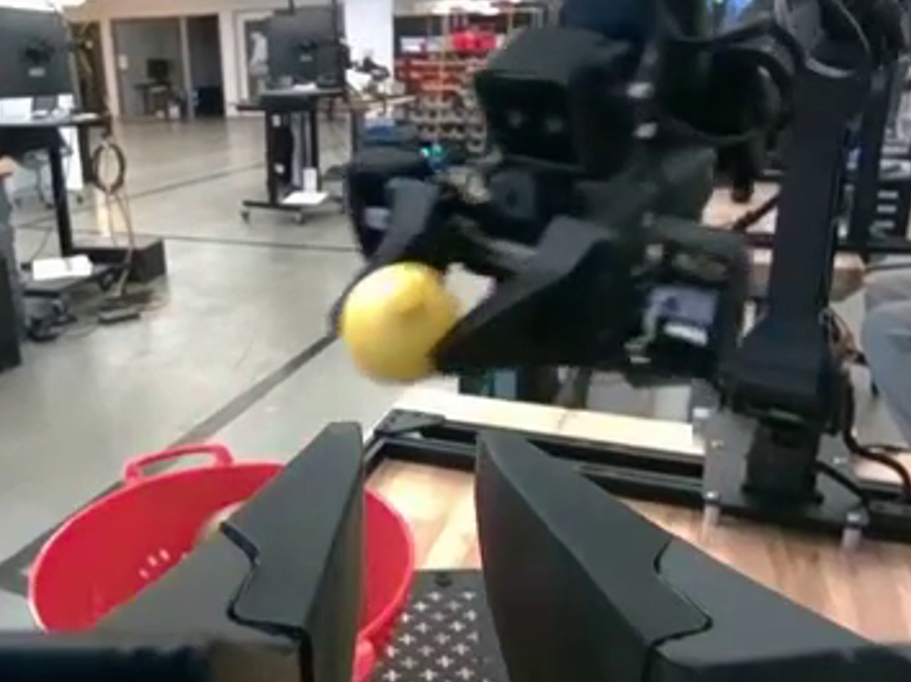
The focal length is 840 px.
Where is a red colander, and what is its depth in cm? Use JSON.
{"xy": [122, 541], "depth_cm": 37.4}
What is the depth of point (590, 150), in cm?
32.6
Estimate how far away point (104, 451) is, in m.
2.93
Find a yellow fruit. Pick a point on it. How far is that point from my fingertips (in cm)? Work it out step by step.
Where the fingertips would meet: pixel (424, 479), depth: about 11.0 cm
Yellow fruit: pixel (397, 325), depth: about 29.3 cm
Ahead = object depth - fingertip depth = 29.3 - 11.0 = 18.3 cm
Right of the fingertips: about 0.8 cm
Down from the fingertips: about -2.2 cm
Straight-line distance = sqrt(ahead^2 + right^2 + down^2) = sqrt(18.3^2 + 0.8^2 + (-2.2)^2) = 18.4 cm
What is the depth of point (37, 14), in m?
4.41
